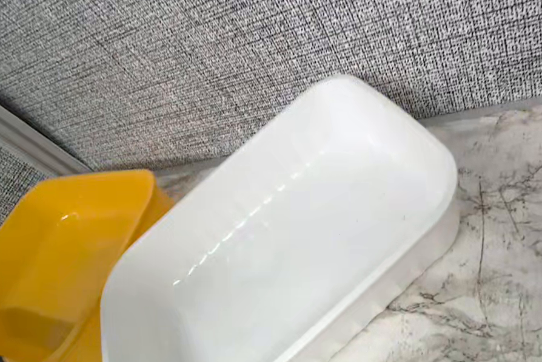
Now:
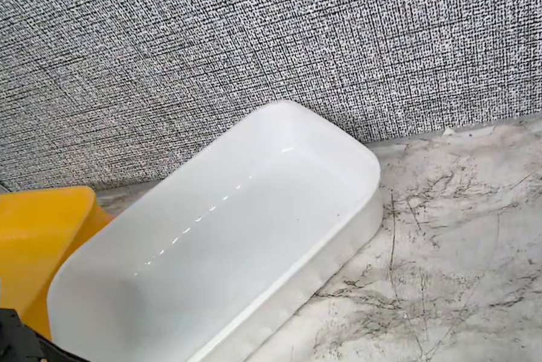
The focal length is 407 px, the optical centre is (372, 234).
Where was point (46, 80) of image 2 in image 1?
[104, 56]
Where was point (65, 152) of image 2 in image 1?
[132, 129]
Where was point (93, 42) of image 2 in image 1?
[143, 11]
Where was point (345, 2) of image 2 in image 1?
out of view
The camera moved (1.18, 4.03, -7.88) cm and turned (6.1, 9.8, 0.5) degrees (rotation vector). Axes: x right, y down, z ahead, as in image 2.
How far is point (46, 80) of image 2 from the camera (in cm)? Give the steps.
In image 1: (104, 56)
Lens distortion: small, but non-square pixels can throw off triangulation
Estimated depth ≈ 57.3 cm
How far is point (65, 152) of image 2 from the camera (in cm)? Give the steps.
In image 1: (132, 129)
Lens distortion: small, but non-square pixels can throw off triangulation
Estimated depth ≈ 67.0 cm
